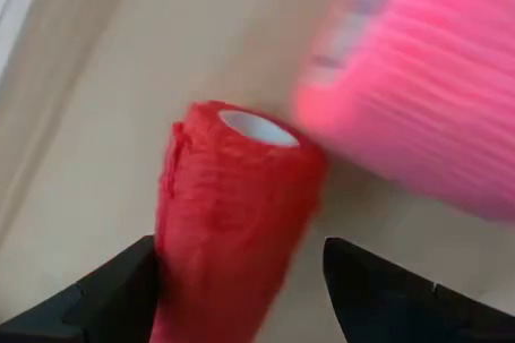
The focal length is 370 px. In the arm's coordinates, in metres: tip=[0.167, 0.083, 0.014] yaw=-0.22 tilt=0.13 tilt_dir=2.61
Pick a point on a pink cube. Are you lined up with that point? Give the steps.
Pink cube: at (457, 95)
Where the gripper would land: (244, 253)
Gap right in the image ≈ 0.039 m
Gap up in the image ≈ 0.048 m
Image right, in the arm's axes = (cos(yaw), sin(yaw)) = (cos(-0.22), sin(-0.22)) = (0.976, -0.218)
Image up, in the arm's axes = (-sin(yaw), cos(yaw)) = (0.218, 0.976)
Move = gap right * image right + gap up * image up = 0.039 * (0.976, -0.218) + 0.048 * (0.218, 0.976) = (0.049, 0.038) m
Target = tip + move = (0.167, 0.083) + (0.049, 0.038) = (0.216, 0.121) m
Length of the move = sqrt(0.049^2 + 0.038^2) = 0.062 m
Lined up (within 0.02 m)? 0.062 >= 0.02, so no
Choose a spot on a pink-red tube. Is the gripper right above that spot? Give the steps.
Pink-red tube: at (230, 231)
Where the gripper would land: (244, 253)
Gap right in the image ≈ -0.003 m
Gap up in the image ≈ 0.016 m
Image right, in the arm's axes = (cos(yaw), sin(yaw)) = (cos(-0.22), sin(-0.22)) = (0.976, -0.218)
Image up, in the arm's axes = (-sin(yaw), cos(yaw)) = (0.218, 0.976)
Move = gap right * image right + gap up * image up = -0.003 * (0.976, -0.218) + 0.016 * (0.218, 0.976) = (0.001, 0.016) m
Target = tip + move = (0.167, 0.083) + (0.001, 0.016) = (0.168, 0.099) m
Length of the move = sqrt(0.001^2 + 0.016^2) = 0.016 m
Lined up (within 0.02 m)? 0.016 < 0.02, so yes
